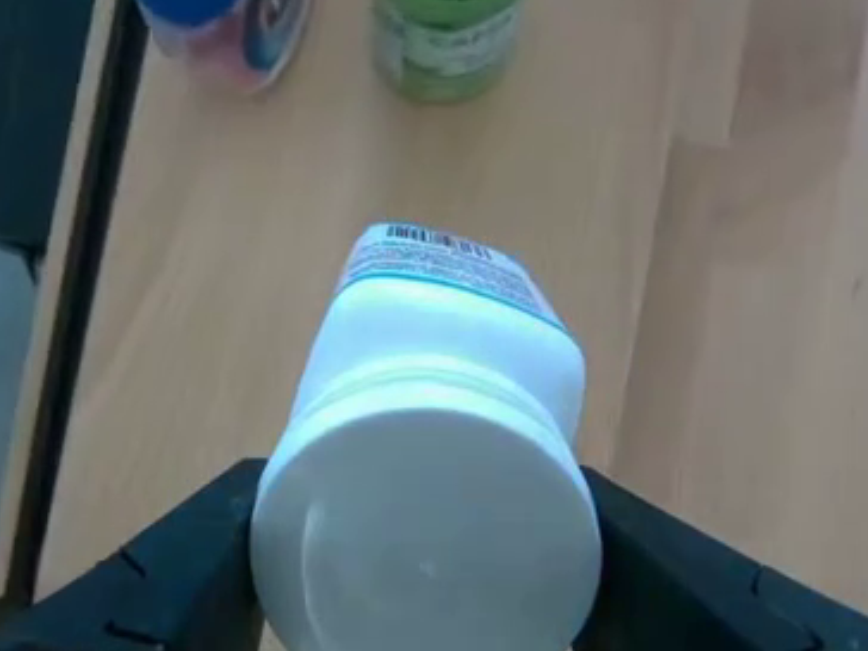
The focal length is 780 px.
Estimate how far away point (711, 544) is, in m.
0.079
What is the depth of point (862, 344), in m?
0.318
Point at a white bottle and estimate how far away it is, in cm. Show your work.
Location: (425, 518)
Opposite edges: (289, 420), (600, 542)
Size in pixels = sqrt((600 - 289)^2 + (542 - 420)^2) = 334 px
Real size ≈ 3.7 cm
Depth = focal length * real size / size in pixels = 780 * 3.7 / 334 = 8.6 cm
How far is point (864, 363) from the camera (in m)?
0.318
